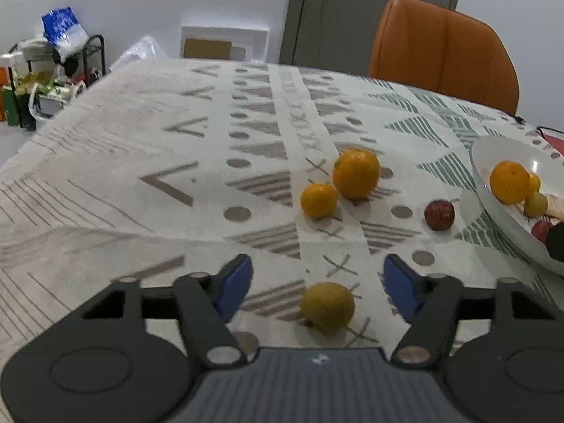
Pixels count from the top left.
For my lab report, what is the width of the small yellow fruit located at column 318, row 197?
(A) 25mm (B) 15mm (C) 9mm
(A) 25mm
Could you estimate how far the yellow-green fruit located at column 328, row 304 is from the camera?
(A) 16mm (B) 33mm (C) 152mm (D) 71mm
(C) 152mm
Quick check: how far is the red fruit located at column 439, row 214 from the small yellow fruit located at column 318, row 197?
(A) 141mm (B) 94mm
(B) 94mm
